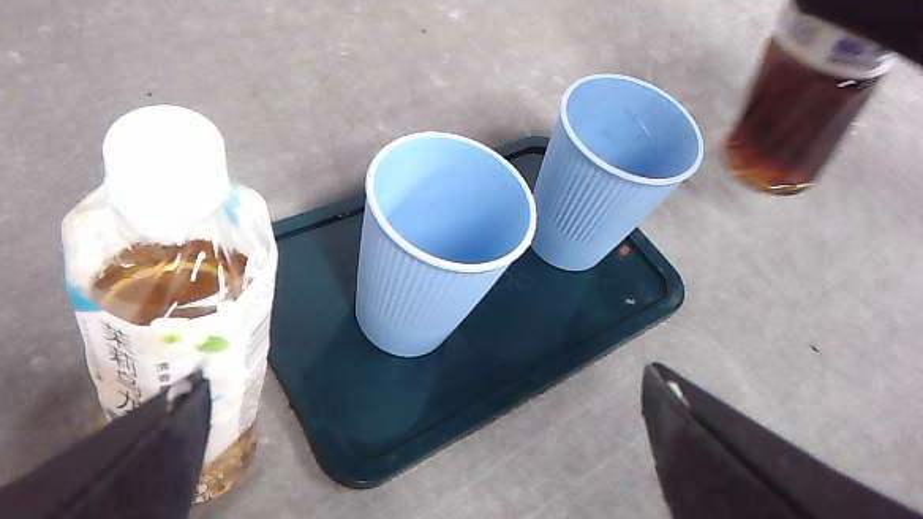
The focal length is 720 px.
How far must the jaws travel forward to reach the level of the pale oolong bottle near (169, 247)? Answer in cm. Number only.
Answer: 8.3
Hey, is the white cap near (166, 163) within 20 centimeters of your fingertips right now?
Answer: yes
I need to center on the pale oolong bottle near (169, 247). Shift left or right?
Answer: left
